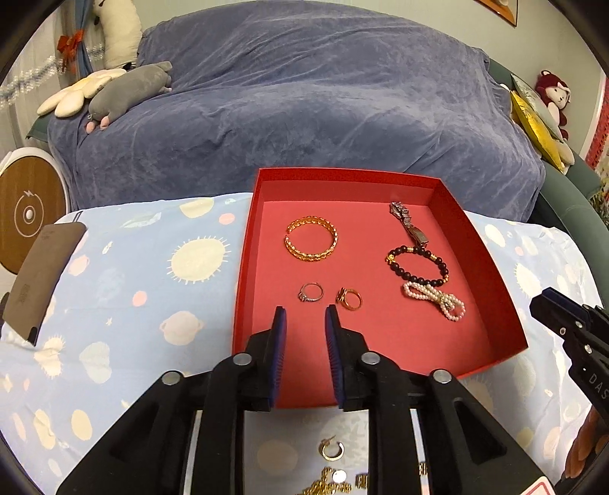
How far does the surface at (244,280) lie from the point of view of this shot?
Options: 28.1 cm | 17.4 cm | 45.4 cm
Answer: 17.4 cm
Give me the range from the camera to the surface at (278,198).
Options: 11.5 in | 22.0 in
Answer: 11.5 in
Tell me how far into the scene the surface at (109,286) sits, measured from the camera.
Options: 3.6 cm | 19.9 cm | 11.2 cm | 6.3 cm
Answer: 19.9 cm
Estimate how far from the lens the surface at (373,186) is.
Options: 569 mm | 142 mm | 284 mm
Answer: 284 mm
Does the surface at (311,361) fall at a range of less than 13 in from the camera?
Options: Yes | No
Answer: Yes
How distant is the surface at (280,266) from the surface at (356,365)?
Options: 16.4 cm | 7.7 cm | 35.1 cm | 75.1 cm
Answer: 16.4 cm
